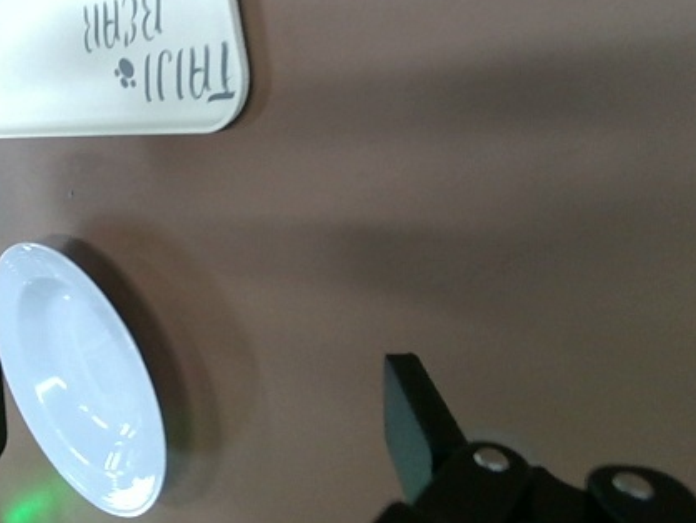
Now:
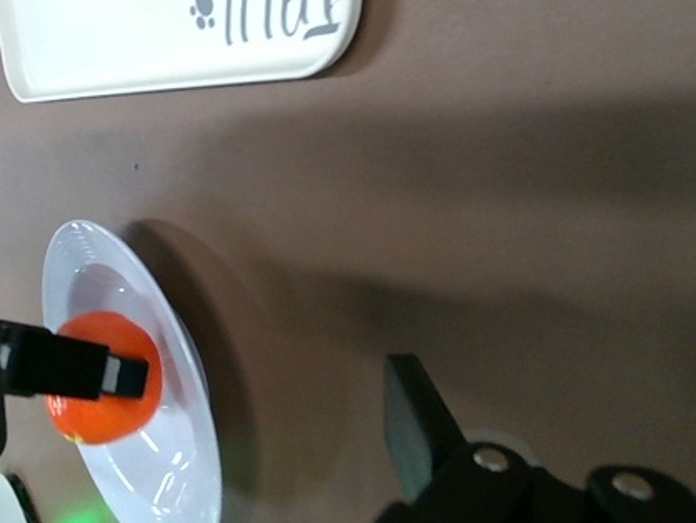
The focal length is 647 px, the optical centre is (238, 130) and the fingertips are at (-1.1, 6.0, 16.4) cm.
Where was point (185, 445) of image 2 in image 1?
[131, 417]
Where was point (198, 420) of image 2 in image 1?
[141, 395]
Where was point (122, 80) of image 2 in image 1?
[54, 125]
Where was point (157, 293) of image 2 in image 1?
[101, 297]
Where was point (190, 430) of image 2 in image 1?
[134, 404]
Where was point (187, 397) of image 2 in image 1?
[130, 377]
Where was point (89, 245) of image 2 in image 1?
[34, 262]
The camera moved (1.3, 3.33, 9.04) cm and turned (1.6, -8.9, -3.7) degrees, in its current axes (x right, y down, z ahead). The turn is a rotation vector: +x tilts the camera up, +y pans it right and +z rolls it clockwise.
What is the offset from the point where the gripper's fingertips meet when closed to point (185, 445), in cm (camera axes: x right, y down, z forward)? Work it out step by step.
In image 1: (131, 417)
Lens distortion: small
Corrected for the turn = (131, 417) rotated by (-1.6, 8.9, 3.7) degrees = (213, 430)
Parallax in x = 213 - 185 = 28 px
Pixels from centre = 213 - 238 = -25 px
Depth = (focal length * move right - pixels from centre * move ahead) / parallax = (647 * 1.3 - (-25) * 9.04) / 28 = (841.1 - (-226)) / 28 = 1067.1 / 28 = 38.1 cm
Right of the camera = (x - centre x) * depth / focal length = (185 - 238) * 38.1 / 647 = -3.1 cm
Down from the camera = (y - centre y) * depth / focal length = (445 - 130) * 38.1 / 647 = 18.5 cm
Offset = (right, down, depth) - fingertips = (-3.1, 18.5, 38.1) - (-1.1, 6.0, 16.4) = (-2.0, 12.5, 21.7) cm
Between the fingers? no
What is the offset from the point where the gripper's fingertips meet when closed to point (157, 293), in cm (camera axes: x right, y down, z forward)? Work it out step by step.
In image 1: (101, 297)
Lens distortion: small
Corrected for the turn = (101, 297) rotated by (-1.6, 8.9, 3.7) degrees = (192, 307)
Parallax in x = 192 - 157 = 35 px
Pixels from centre = 192 - 238 = -46 px
Depth = (focal length * move right - pixels from centre * move ahead) / parallax = (647 * 1.3 - (-46) * 9.04) / 35 = (841.1 - (-415.84)) / 35 = 1256.94 / 35 = 35.9 cm
Right of the camera = (x - centre x) * depth / focal length = (157 - 238) * 35.9 / 647 = -4.5 cm
Down from the camera = (y - centre y) * depth / focal length = (293 - 130) * 35.9 / 647 = 9.0 cm
Offset = (right, down, depth) - fingertips = (-4.5, 9.0, 35.9) - (-1.1, 6.0, 16.4) = (-3.4, 3.0, 19.5) cm
Between the fingers? no
